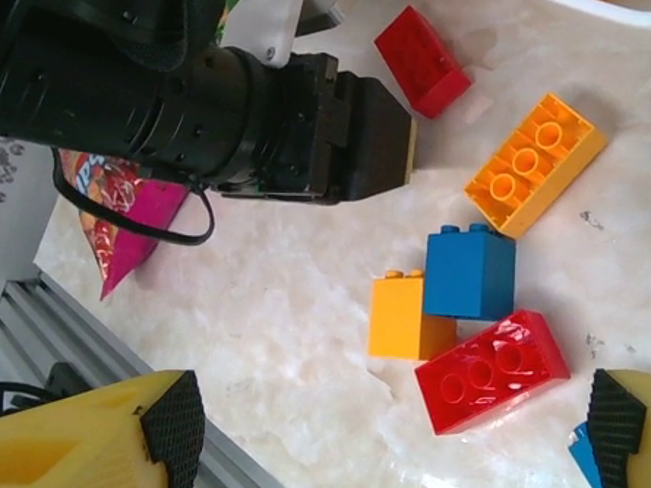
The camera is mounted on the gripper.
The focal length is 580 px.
> Zoomed in at the top of this image and scrolling down, which of the blue brick at (470,272) or the long orange brick at (536,164) comes into view first? Answer in JSON.
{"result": "the long orange brick"}
> Cropping slivers off the image's lower edge, which object is lost sooner, the small orange brick at (401,319) or the long orange brick at (536,164)? Answer in JSON.
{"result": "the small orange brick"}
> A person stands across from the camera looking straight at it. To that person, is the small orange brick at (401,319) on the left or right side of the long orange brick at (536,164)? Answer in JSON.
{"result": "right"}
> If the gripper were directly over the long orange brick at (536,164) but should be over the small orange brick at (401,319), which way should it shift to correct the error, right or left? Answer in JSON.
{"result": "left"}
> If the picture were mirrored top-to-bottom, would the red brick at (492,370) then sit nearer the top edge than the blue brick at (470,272)? Answer in JSON.
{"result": "yes"}
